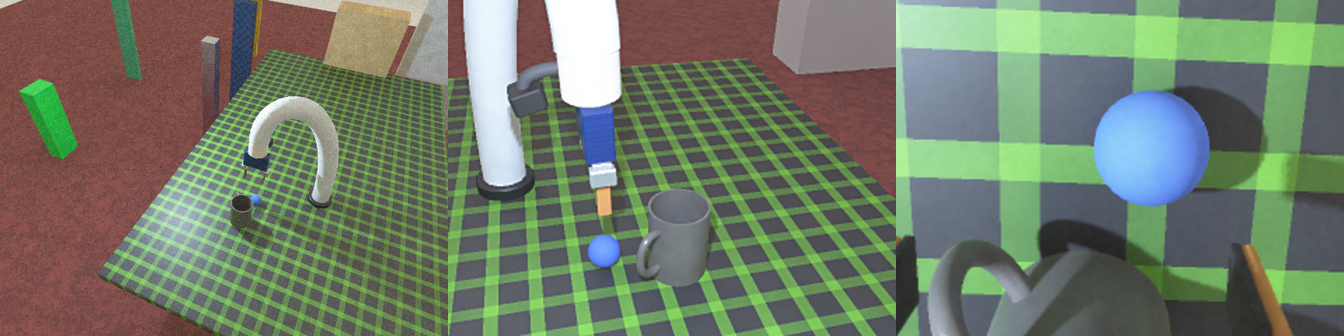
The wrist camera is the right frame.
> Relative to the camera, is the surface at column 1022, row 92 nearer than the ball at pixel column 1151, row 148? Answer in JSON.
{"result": false}
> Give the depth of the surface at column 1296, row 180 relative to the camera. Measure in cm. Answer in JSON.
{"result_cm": 25.4}
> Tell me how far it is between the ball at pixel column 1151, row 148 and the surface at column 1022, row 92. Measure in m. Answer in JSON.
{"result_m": 0.066}
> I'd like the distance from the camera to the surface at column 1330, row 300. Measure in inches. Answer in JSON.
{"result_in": 10.7}
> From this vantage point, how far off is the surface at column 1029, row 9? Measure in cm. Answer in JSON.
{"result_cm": 23.4}
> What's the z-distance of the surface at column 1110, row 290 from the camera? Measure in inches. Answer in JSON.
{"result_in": 9.5}
